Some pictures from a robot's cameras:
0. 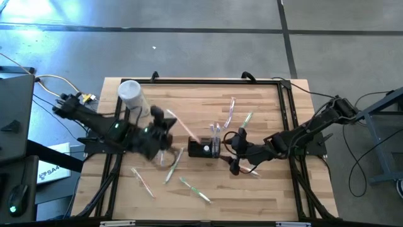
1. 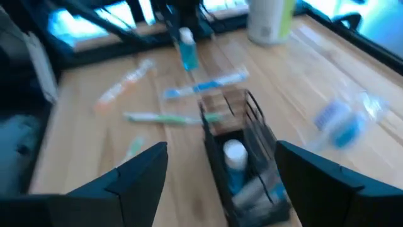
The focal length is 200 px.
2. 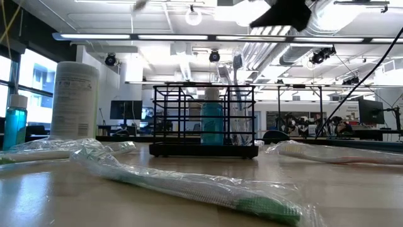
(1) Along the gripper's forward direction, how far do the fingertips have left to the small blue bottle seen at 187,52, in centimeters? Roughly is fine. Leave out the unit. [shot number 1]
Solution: 39
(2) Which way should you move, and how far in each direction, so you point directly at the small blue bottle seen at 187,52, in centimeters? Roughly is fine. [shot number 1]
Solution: left: 5 / up: 2
